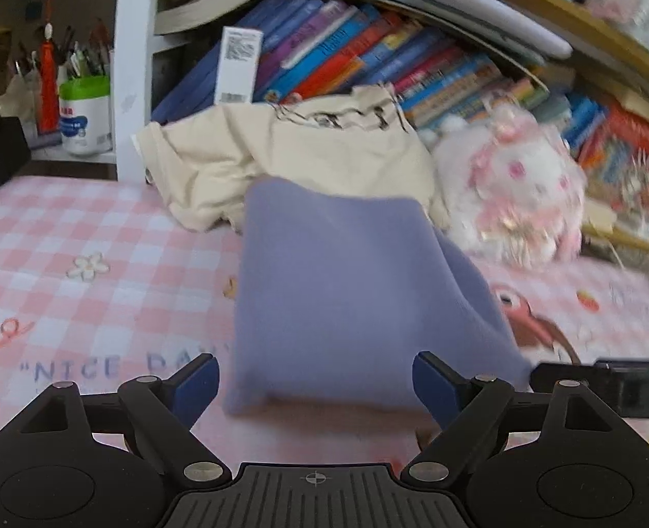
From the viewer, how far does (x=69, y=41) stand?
466 millimetres

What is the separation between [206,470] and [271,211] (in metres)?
0.252

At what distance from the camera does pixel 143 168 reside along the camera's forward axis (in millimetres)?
396

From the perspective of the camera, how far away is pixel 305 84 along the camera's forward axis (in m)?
0.433

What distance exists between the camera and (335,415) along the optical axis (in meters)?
0.221

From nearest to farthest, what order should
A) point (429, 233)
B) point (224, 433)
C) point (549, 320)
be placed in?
point (224, 433) → point (429, 233) → point (549, 320)

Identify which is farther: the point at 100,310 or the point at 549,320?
the point at 549,320

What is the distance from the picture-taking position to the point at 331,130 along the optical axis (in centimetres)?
40.2

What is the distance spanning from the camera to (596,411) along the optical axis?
0.071 metres

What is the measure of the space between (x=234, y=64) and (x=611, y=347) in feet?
1.666

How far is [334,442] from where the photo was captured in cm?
20.8

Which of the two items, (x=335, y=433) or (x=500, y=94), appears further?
(x=500, y=94)

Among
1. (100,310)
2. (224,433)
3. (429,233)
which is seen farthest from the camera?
(429,233)

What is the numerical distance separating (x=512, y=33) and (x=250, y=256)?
1.223 ft

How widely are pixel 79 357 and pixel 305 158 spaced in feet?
0.927

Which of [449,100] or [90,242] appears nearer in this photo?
[90,242]

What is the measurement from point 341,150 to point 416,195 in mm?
93

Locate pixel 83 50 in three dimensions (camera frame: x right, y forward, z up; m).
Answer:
(-0.376, 0.449, 0.336)

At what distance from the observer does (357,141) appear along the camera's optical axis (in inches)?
15.94

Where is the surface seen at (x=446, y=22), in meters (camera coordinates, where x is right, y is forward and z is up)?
(0.138, 0.353, 0.269)

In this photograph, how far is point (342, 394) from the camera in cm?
19.2

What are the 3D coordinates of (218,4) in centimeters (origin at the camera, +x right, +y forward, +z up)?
(-11.4, 33.7, 28.2)

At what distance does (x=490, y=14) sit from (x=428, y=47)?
0.107 m
